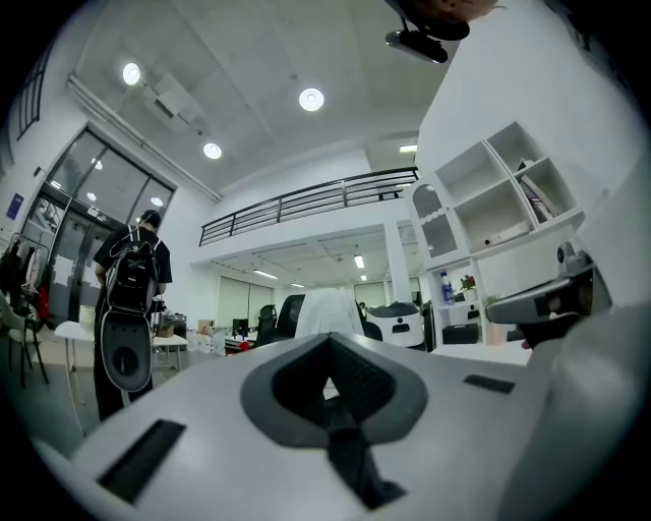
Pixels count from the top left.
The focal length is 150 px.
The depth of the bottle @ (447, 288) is 80.8 cm.
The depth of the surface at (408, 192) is 107.7 cm.
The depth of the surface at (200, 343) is 282.8 cm.
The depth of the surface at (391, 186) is 301.3 cm.
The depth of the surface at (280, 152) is 377.7 cm.
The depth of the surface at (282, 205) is 346.9 cm.
